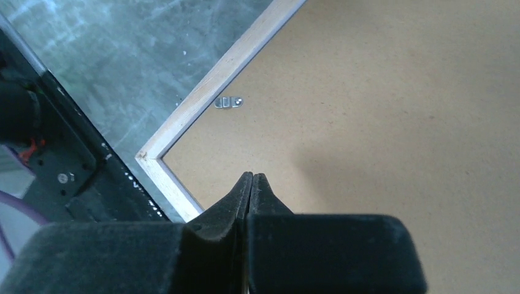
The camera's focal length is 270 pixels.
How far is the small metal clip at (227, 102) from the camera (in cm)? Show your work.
Real size ≈ 2.2 cm
Edges: (214, 102), (243, 102)
Apparent size = 243 − 214 = 29 px
Depth = focal length × real size ÷ apparent size = 270 × 2.2 ÷ 29 = 20.5 cm
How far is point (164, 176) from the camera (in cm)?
22.0
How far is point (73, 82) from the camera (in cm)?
26.3
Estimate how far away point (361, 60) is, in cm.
17.9
